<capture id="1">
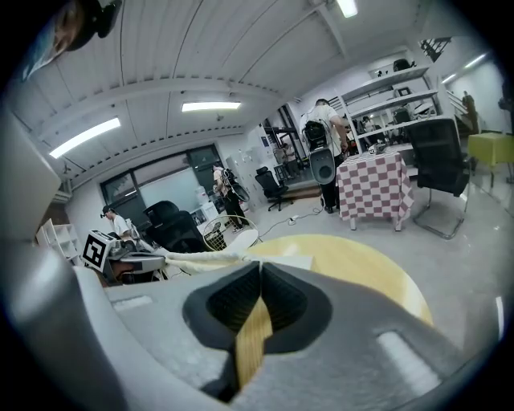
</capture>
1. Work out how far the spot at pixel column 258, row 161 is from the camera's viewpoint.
The spot at pixel column 258, row 161 sits about 4.02 m away.
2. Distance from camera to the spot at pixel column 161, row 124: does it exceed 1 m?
Yep.
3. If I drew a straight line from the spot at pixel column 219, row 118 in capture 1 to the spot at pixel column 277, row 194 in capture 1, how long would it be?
Roughly 2.26 m.
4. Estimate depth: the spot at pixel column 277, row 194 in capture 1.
2.96 m.
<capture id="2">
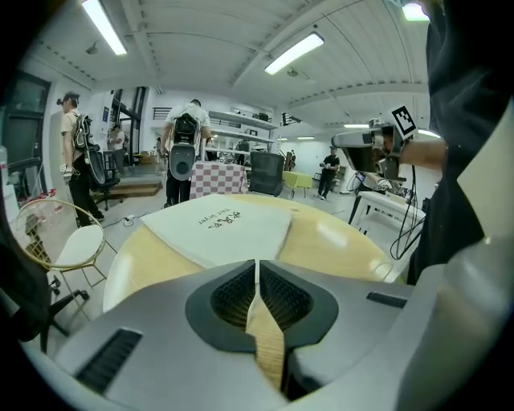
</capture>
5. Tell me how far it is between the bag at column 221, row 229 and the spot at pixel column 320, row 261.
About 0.21 m, straight-line.
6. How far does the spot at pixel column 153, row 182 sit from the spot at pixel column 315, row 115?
Approximately 5.65 m.
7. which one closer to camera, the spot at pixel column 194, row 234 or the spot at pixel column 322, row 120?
It looks like the spot at pixel column 194, row 234 is nearer.
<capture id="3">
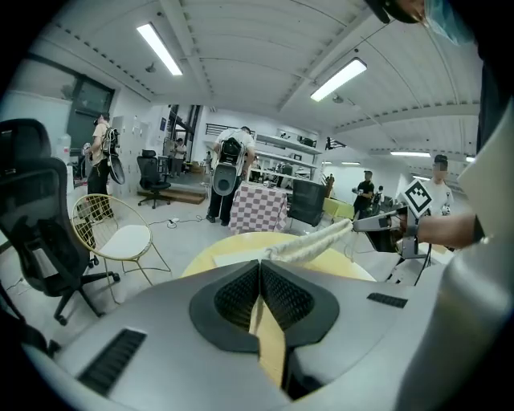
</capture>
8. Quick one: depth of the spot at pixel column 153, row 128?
The depth is 2.86 m.
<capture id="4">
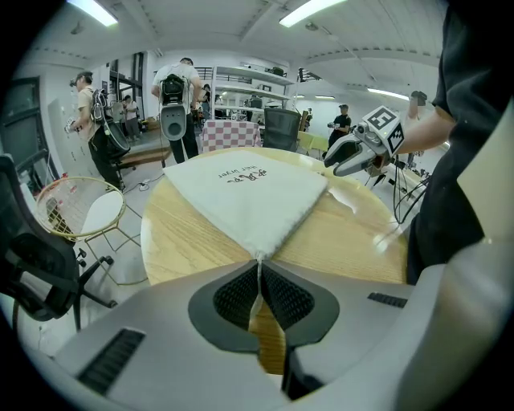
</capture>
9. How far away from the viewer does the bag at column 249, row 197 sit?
0.19 m.
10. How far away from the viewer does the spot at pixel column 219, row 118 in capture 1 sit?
Roughly 2.38 m.
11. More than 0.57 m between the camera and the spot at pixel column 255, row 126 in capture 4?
Yep.
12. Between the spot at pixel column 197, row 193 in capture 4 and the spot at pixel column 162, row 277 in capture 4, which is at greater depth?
I'd go with the spot at pixel column 197, row 193 in capture 4.
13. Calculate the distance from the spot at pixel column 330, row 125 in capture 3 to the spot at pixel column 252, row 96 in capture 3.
That's roughly 2.60 m.
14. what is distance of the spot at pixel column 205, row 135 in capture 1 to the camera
Its depth is about 3.29 m.
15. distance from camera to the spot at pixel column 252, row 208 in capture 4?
It's about 0.17 m away.
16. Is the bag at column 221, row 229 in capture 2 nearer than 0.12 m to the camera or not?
Nope.
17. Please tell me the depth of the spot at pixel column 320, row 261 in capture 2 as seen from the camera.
Approximately 0.20 m.
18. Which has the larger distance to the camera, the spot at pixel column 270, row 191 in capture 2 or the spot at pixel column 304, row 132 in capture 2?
the spot at pixel column 304, row 132 in capture 2
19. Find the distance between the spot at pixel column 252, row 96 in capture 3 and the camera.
It's 2.63 m away.
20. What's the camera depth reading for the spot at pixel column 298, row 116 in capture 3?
It's roughly 3.16 m from the lens.
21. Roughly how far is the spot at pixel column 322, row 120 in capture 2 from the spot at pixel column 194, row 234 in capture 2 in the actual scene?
roughly 5.71 m
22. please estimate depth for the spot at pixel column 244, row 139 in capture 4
I'd say 1.39 m.
